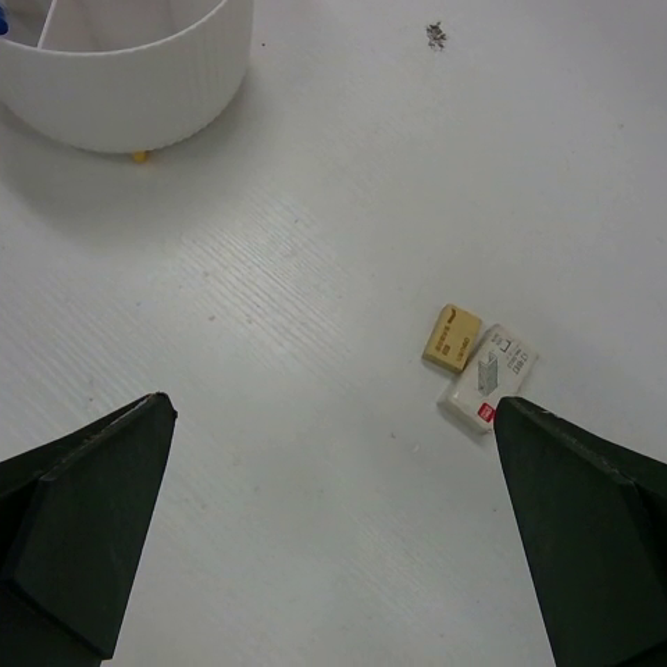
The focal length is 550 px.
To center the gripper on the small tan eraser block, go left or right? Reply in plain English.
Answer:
The side of the gripper that the small tan eraser block is on is the right.
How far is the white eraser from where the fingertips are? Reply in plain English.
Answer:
The white eraser is located 168 mm from the end effector's fingertips.
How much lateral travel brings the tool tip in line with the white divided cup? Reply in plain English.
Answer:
Measured sideways from the fingers, the position of the white divided cup is 96 mm left.
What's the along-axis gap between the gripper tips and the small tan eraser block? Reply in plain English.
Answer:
The fingertips would draw level with the small tan eraser block after a forward move of 108 mm.
